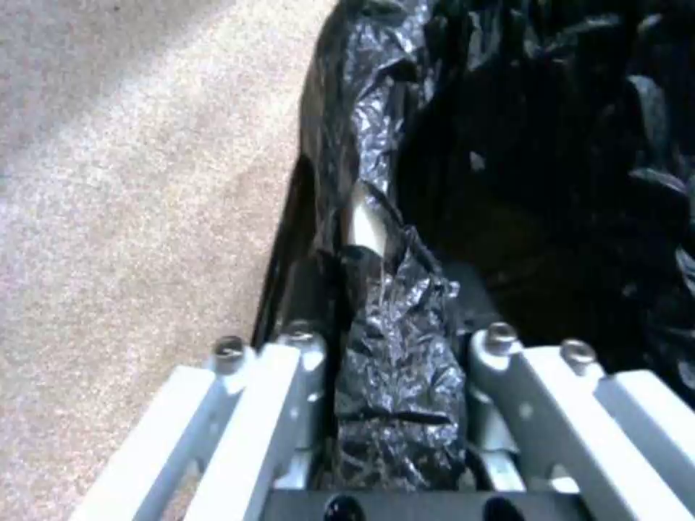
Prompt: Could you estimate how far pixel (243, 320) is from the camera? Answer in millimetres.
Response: Approximately 321 mm.

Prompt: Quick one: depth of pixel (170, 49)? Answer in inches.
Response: Approximately 14.8 in.

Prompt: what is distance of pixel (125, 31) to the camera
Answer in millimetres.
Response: Approximately 374 mm.

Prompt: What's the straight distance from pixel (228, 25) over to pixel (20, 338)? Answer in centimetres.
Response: Approximately 30.0 cm.

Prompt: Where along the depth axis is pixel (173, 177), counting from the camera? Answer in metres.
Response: Approximately 0.338 m.

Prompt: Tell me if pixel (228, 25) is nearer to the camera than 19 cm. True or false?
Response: False.

